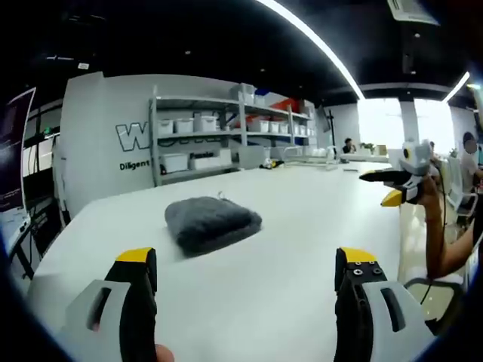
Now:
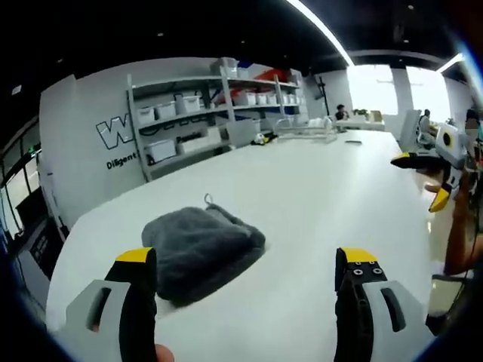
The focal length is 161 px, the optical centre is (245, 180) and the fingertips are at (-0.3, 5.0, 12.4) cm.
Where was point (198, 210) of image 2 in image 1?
[213, 198]
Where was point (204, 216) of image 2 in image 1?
[217, 201]
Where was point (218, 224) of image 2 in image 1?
[229, 205]
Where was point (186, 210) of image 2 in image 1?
[204, 198]
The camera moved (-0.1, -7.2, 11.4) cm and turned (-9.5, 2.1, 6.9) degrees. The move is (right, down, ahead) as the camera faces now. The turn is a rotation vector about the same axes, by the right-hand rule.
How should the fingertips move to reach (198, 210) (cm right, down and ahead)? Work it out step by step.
Match in image 1: (213, 198)
Lens distortion: small
With the camera's turn undone = (213, 198) rotated by (9.5, -2.1, -6.9) degrees = (208, 175)
Shift in y = 175 - 210 = -35 px
Pixels from centre = 175 - 180 = -5 px
Depth = (focal length · move down - pixels from centre · move ahead) / shift = (161 · (-7.2) - (-5) · 11.4) / (-35) = (-1159.2 - (-57)) / (-35) = -1102.2 / (-35) = 31.5 cm
Right of the camera ≈ -9.6 cm
Down from the camera ≈ 6.2 cm
From the fingertips = (right, down, depth) - fingertips = (-9.6, 6.2, 31.5) - (-0.3, 5.0, 12.4) = (-9.3, 1.2, 19.1) cm
Is that point where the fingertips would close? no
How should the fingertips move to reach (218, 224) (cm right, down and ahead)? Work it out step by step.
Match in image 1: (229, 205)
Lens distortion: small
With the camera's turn undone = (229, 205) rotated by (9.5, -2.1, -6.9) degrees = (225, 180)
Shift in y = 180 - 224 = -44 px
Pixels from centre = 180 - 180 = 0 px
Depth = (focal length · move down - pixels from centre · move ahead) / shift = (161 · (-7.2) - 0 · 11.4) / (-44) = (-1159.2 - 0) / (-44) = -1159.2 / (-44) = 26.3 cm
Right of the camera ≈ -4.5 cm
Down from the camera ≈ 7.5 cm
From the fingertips = (right, down, depth) - fingertips = (-4.5, 7.5, 26.3) - (-0.3, 5.0, 12.4) = (-4.2, 2.5, 13.9) cm
Is that point where the fingertips would close? no
